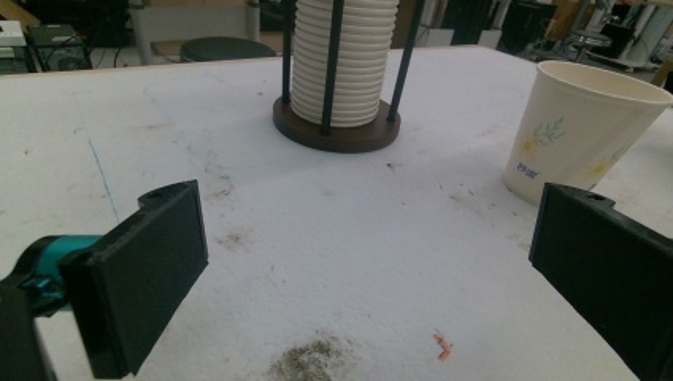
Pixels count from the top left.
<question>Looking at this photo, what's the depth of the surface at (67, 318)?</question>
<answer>11.6 centimetres.</answer>
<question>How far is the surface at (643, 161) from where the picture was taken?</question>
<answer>32.3 centimetres.</answer>
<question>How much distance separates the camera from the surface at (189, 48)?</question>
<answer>112.4 centimetres.</answer>
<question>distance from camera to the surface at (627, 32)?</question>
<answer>356.4 centimetres.</answer>
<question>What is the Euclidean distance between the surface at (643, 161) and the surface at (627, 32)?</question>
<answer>454.3 centimetres.</answer>
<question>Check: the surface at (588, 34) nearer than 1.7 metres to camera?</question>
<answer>No.</answer>
